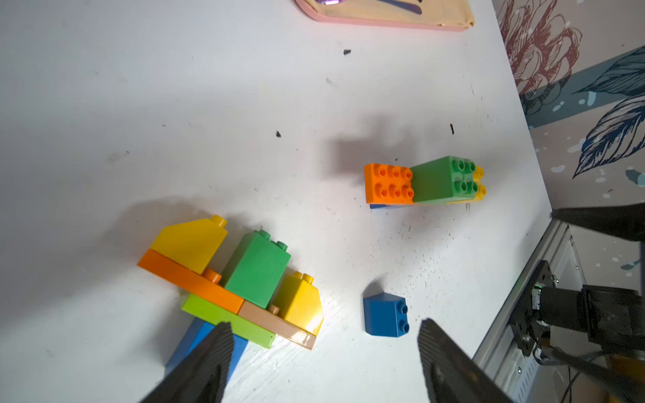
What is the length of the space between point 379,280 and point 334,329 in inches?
2.80

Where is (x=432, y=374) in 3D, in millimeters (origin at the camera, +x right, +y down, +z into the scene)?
(40, 59, 85)

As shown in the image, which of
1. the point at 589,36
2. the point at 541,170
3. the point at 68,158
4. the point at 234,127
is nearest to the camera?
the point at 68,158

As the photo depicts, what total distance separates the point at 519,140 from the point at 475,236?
0.301 metres

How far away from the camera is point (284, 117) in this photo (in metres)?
0.220

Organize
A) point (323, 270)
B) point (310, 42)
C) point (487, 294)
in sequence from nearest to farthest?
point (323, 270), point (310, 42), point (487, 294)

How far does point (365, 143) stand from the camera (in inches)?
10.62

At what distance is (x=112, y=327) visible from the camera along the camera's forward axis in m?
0.144

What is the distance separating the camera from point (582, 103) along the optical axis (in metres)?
0.525

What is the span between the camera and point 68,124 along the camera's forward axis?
0.469 ft

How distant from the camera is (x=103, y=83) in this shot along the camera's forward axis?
0.504ft

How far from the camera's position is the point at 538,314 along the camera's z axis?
0.415 metres

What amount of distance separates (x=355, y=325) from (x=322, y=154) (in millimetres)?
165

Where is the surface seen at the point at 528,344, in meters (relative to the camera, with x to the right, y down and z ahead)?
(0.349, 0.226, 0.395)

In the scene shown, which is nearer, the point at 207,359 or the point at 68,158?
the point at 207,359

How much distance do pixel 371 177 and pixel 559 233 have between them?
67.8 centimetres

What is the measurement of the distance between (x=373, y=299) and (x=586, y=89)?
26.94 inches

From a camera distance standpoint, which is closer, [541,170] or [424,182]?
[424,182]

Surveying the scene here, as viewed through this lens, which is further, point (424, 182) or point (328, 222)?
point (328, 222)

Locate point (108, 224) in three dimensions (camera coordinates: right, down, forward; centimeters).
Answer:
(-13.5, 1.4, 14.7)

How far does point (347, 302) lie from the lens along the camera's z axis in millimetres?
234

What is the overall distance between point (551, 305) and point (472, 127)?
12.58 inches

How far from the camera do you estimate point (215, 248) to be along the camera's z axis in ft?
0.493
